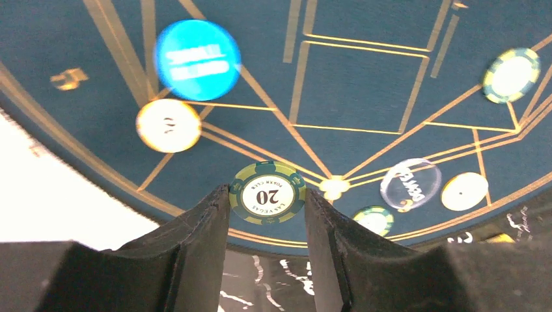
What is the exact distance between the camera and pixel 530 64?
0.674 ft

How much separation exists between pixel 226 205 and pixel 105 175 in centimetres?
13.7

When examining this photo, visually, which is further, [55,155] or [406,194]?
[406,194]

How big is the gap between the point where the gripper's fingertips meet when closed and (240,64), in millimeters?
91

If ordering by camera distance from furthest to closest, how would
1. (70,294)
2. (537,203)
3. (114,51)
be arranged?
(537,203) → (114,51) → (70,294)

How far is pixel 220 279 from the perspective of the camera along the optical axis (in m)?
0.12

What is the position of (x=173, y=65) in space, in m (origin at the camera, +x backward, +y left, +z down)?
(-0.178, 0.062, -0.059)

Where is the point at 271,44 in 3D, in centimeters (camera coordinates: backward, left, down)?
(-18.4, 0.0, -7.5)

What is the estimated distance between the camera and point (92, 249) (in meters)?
0.04

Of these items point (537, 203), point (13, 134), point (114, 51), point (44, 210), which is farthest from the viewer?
point (537, 203)

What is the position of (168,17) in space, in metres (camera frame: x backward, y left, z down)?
(-0.171, 0.062, -0.086)

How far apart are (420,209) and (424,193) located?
2.0cm

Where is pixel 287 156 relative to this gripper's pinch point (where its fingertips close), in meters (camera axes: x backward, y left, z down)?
(-0.075, -0.016, -0.020)

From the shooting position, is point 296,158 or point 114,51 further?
point 296,158

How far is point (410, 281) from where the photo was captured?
43 mm

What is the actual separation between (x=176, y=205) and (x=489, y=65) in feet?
0.87

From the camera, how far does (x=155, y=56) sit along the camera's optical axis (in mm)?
181

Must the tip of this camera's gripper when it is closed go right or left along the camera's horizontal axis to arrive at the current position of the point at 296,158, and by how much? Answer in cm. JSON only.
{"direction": "right", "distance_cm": 2.3}

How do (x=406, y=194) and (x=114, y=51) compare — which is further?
(x=406, y=194)

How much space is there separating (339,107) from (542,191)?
0.23 meters

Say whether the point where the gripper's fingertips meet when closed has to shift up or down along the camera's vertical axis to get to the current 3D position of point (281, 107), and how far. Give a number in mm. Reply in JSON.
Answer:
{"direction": "up", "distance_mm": 55}

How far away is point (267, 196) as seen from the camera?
0.15 m

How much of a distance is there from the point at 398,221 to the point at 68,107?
289 mm

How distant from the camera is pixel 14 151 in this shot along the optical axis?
20.4 cm

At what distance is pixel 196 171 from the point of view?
0.22m

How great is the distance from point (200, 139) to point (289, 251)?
0.14 meters

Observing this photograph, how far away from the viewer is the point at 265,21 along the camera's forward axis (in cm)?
17.7
